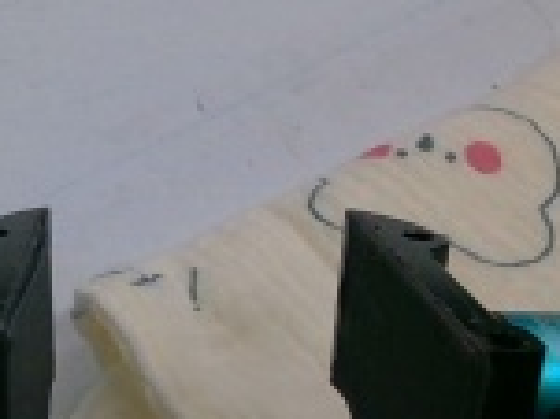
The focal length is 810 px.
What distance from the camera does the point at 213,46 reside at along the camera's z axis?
22.5 centimetres

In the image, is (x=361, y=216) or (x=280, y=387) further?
(x=280, y=387)

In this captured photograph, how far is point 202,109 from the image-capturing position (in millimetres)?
207

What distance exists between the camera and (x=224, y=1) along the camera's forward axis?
0.786 ft

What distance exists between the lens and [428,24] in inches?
10.17

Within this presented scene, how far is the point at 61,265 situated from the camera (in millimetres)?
165

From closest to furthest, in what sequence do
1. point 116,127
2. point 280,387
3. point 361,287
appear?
1. point 361,287
2. point 280,387
3. point 116,127

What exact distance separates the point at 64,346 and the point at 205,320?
0.034 m

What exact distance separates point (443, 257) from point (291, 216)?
0.067 m

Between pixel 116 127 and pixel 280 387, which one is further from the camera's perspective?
pixel 116 127

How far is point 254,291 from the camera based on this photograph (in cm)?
14.6

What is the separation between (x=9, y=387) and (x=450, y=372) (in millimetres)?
41

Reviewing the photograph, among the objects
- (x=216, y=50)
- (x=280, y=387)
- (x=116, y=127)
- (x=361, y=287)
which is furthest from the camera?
(x=216, y=50)

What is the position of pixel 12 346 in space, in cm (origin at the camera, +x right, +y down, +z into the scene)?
(-2.5, 1.3, 7.2)

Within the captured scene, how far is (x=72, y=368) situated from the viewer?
150mm

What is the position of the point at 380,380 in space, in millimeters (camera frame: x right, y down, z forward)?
(11, 19, 93)

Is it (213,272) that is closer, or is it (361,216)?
(361,216)

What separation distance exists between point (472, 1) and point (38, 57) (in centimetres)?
14.2

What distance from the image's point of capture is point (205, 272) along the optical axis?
146mm

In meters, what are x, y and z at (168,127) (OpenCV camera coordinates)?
(-0.028, -0.020, 0.200)

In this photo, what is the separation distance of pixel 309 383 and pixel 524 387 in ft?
0.203

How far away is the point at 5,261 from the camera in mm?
83

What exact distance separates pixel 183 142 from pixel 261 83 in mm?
34
